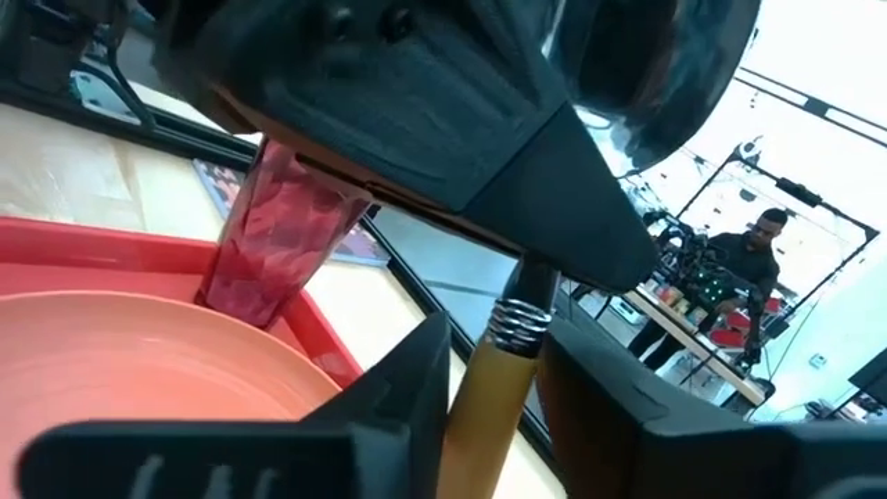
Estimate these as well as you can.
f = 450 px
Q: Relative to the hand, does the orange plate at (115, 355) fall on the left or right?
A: Hmm, left.
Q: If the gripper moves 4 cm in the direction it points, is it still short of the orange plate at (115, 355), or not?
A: yes
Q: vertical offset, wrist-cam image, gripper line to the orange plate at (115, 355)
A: Looks like 7.5 cm down.
